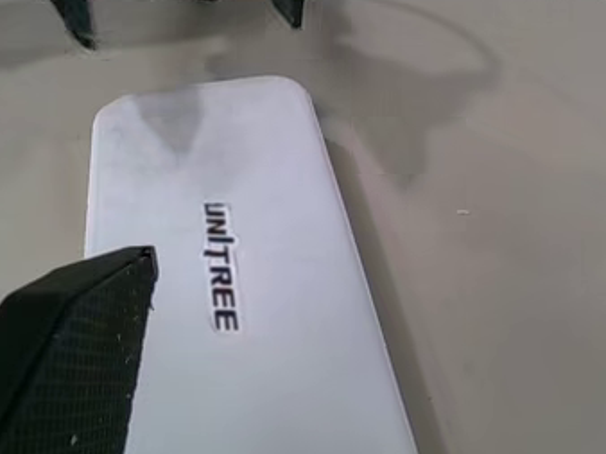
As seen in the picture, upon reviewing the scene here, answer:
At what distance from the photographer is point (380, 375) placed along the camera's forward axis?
0.207m

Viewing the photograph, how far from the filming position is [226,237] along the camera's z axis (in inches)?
9.70

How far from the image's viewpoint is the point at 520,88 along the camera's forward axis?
0.322 m

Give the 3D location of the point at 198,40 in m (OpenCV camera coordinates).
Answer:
(-0.052, -0.093, 0.354)

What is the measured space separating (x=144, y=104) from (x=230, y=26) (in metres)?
0.088

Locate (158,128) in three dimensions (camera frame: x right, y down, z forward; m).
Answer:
(-0.058, -0.040, 0.287)

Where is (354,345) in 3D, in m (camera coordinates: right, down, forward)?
(0.016, 0.036, 0.214)

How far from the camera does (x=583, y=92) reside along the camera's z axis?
12.52 inches

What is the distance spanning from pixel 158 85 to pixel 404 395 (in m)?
0.191

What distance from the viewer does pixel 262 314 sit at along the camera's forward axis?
0.737 feet

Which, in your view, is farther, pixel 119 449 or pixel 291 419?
pixel 291 419

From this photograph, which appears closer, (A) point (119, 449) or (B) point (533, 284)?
(A) point (119, 449)

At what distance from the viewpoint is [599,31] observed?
0.352 m

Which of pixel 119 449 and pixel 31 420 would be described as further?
pixel 119 449

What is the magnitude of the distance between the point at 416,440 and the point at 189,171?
0.129 metres

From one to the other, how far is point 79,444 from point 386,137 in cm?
24.2

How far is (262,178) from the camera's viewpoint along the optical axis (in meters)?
0.265

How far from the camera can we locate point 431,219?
267 mm

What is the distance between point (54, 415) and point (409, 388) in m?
0.162

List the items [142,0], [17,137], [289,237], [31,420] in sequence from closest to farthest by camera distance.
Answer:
[31,420], [289,237], [17,137], [142,0]

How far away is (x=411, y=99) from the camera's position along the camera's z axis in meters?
0.320

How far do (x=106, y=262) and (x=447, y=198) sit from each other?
0.656 feet

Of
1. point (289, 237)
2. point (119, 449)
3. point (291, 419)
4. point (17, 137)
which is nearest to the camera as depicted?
point (119, 449)
